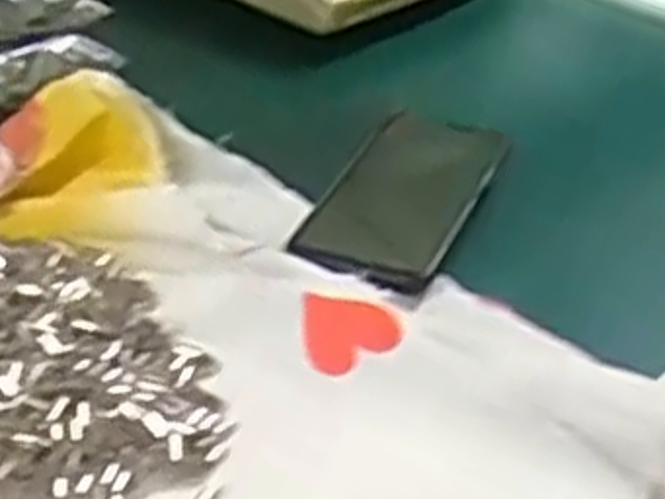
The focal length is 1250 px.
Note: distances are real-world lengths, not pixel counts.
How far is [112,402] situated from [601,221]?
0.83 meters

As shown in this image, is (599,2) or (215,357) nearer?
(215,357)

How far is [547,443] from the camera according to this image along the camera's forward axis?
0.52m

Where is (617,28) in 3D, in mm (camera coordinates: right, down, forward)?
(221, -173, 994)

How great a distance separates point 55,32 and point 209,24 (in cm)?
22.9

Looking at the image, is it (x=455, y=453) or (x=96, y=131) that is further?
(x=96, y=131)

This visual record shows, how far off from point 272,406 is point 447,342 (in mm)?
81

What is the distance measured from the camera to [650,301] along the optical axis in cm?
137.2

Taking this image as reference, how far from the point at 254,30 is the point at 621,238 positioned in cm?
54.7

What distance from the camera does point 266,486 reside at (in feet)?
1.63

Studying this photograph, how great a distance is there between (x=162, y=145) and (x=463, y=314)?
196 millimetres

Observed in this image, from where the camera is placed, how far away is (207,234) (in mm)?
615

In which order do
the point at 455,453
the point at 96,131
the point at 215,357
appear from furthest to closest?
the point at 96,131 → the point at 215,357 → the point at 455,453

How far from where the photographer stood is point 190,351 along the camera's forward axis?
561mm

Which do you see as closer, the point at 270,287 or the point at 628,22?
the point at 270,287

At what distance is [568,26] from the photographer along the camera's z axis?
103.0 cm

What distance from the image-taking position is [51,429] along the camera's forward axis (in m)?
0.50

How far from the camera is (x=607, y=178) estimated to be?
3.919 feet

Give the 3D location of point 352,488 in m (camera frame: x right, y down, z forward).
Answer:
(0.007, 0.094, 0.497)

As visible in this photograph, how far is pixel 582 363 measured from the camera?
0.56 metres

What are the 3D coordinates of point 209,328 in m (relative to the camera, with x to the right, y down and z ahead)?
(-0.058, 0.037, 0.584)

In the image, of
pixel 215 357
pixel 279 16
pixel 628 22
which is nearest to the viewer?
pixel 215 357

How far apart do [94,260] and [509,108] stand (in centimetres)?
63.7
